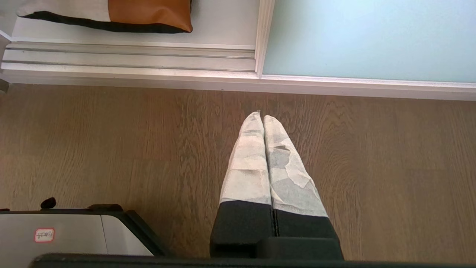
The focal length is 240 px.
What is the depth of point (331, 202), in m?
0.688
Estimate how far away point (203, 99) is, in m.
0.759
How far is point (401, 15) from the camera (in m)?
0.440
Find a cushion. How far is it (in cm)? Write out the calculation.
Location: (132, 16)
Edges: (19, 16), (190, 16)
Size in pixels = 190 - 19 = 171 px
Real size ≈ 43.2 cm
Distance = focal length * real size / size in pixels = 240 * 43.2 / 171 = 60.6 cm
